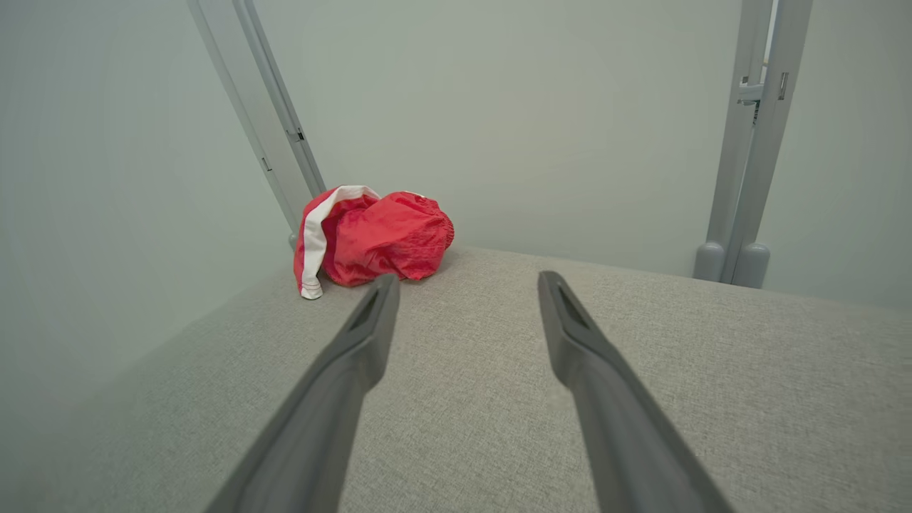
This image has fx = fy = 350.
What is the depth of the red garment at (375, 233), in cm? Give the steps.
Physical span ≈ 18.8 cm
Edge pixels: (296, 248), (449, 220)
Span in the image = √((449 − 296)² + (248 − 220)²) = 156 px
Distance = focal length × physical span ÷ span in the image = 350 × 18.8 ÷ 156 = 42.2 cm
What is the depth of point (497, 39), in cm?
51.6
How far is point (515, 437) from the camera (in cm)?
22.8
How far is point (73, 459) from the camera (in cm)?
29.4
